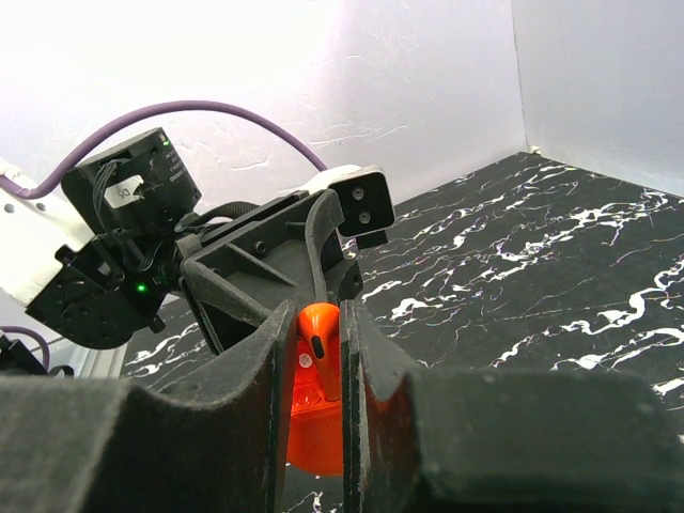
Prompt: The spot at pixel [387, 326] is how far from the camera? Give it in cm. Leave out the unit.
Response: 45.7

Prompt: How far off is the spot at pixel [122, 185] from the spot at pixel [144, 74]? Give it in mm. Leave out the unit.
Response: 395

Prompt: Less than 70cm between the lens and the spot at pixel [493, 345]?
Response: yes

